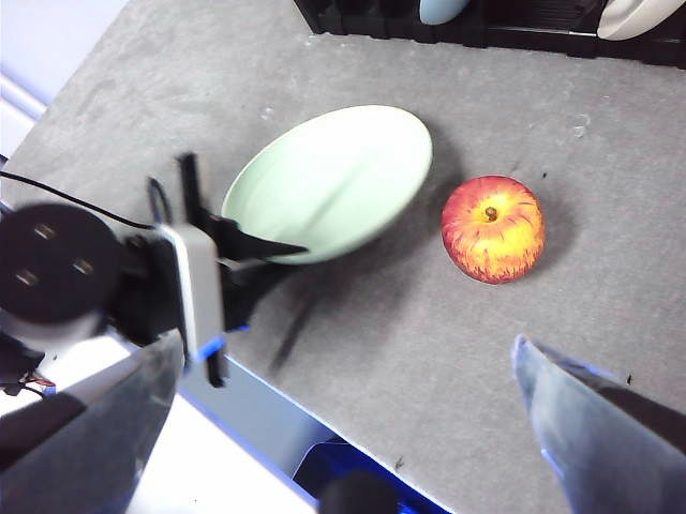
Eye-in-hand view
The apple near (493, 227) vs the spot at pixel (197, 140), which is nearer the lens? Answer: the apple near (493, 227)
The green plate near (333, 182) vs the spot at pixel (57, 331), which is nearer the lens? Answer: the spot at pixel (57, 331)
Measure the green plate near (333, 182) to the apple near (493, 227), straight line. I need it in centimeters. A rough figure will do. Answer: about 18 cm
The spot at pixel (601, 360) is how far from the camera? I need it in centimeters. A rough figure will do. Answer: about 32 cm
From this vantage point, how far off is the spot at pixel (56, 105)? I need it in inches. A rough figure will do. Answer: about 30 in
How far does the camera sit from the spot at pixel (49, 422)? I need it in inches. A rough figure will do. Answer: about 3 in
